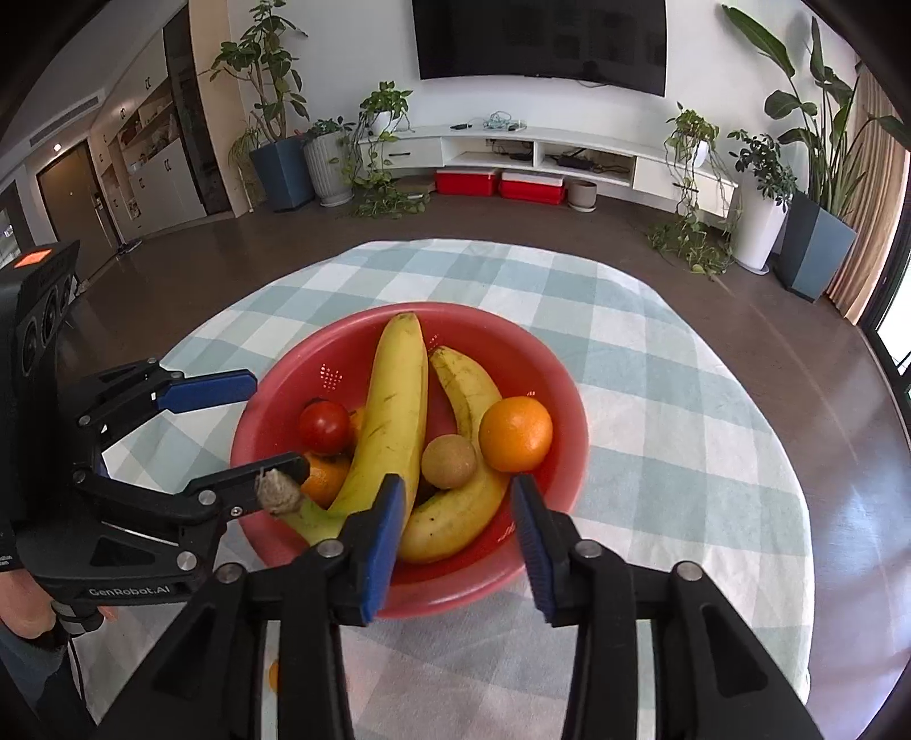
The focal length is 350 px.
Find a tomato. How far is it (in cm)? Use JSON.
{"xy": [325, 426], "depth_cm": 18.0}
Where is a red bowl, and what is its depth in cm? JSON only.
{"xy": [561, 399], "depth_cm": 17.4}
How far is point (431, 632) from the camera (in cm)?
14.7
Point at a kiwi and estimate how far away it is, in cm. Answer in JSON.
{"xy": [448, 461], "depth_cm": 16.4}
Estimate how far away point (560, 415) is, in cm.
16.9
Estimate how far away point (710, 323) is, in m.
0.976
